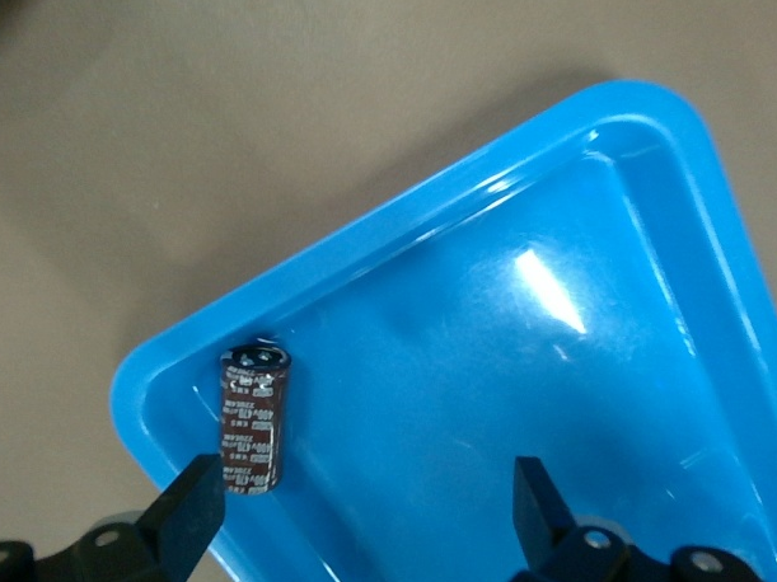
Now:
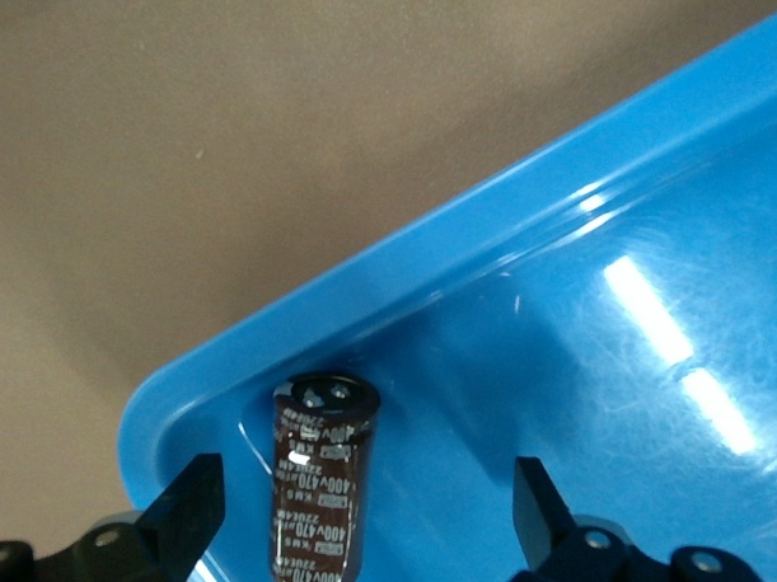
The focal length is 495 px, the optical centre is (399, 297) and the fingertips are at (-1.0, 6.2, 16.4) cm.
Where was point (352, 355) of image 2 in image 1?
[272, 334]
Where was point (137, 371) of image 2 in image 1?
[123, 347]
